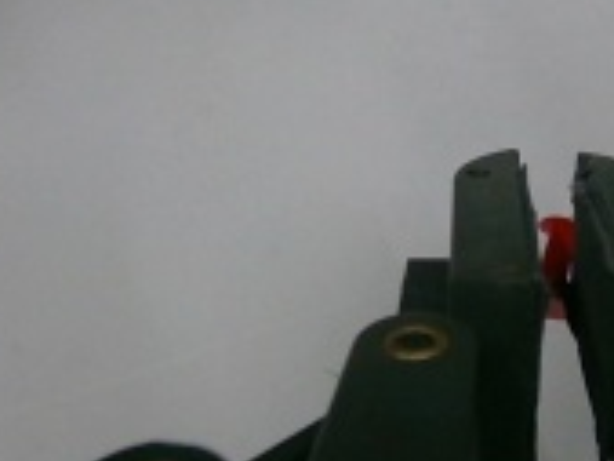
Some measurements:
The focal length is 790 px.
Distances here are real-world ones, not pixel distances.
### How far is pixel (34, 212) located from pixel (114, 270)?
2.0 centimetres

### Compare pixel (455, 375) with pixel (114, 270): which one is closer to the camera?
pixel (455, 375)

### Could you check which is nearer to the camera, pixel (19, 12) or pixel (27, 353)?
pixel (27, 353)

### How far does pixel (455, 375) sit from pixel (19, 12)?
14.5 centimetres

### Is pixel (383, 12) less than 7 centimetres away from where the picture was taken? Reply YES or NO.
NO

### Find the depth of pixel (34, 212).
15.6 centimetres

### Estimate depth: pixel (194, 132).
15.8 centimetres

